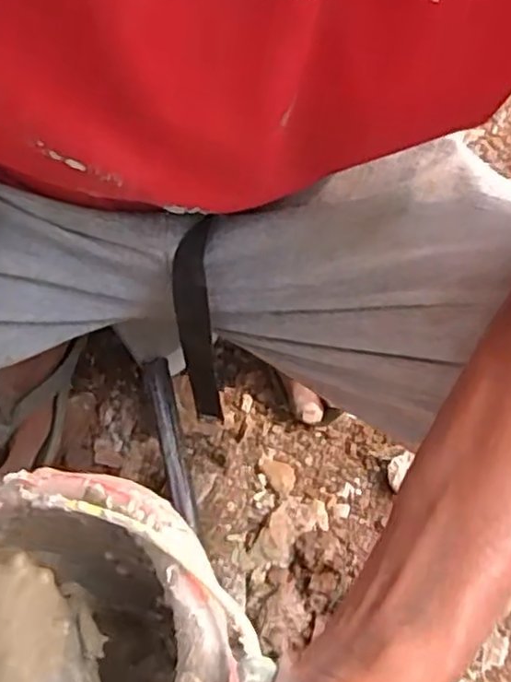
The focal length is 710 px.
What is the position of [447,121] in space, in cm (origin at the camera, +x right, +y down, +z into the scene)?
(8.2, -9.5, 32.2)

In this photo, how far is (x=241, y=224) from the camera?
0.439m

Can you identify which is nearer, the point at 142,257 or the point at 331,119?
the point at 331,119

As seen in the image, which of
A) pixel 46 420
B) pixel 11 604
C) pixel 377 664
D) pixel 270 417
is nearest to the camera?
pixel 377 664

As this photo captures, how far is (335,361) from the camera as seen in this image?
0.459m

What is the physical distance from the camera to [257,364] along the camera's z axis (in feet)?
2.599

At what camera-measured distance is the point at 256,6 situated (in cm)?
26.1

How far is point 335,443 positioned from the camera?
30.31 inches

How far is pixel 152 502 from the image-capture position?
14.28 inches

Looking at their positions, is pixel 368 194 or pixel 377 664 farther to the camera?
pixel 368 194

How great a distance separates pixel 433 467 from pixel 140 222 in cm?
24.4

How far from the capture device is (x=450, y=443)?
29.9 centimetres

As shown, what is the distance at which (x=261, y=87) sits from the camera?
0.976 ft

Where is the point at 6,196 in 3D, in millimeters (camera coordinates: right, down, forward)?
(-157, -90, 443)

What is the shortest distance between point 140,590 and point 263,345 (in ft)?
0.595

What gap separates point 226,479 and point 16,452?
216 mm

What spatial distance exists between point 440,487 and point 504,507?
0.025 metres

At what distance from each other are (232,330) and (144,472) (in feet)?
0.977

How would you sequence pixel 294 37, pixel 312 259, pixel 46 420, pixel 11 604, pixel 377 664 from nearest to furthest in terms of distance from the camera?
1. pixel 377 664
2. pixel 294 37
3. pixel 11 604
4. pixel 312 259
5. pixel 46 420

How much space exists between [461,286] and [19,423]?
44.4 cm

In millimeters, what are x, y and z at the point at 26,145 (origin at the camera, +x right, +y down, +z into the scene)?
(-109, -93, 337)

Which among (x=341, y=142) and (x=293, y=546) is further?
(x=293, y=546)

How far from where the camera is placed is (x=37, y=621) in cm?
36.5
